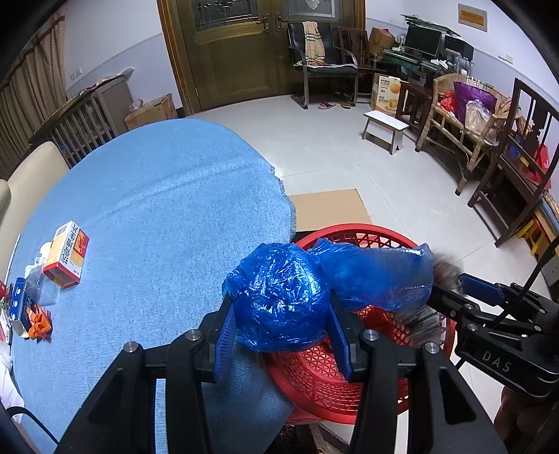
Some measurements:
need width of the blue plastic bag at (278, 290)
4.5 cm
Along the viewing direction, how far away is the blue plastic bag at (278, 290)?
9.3 cm
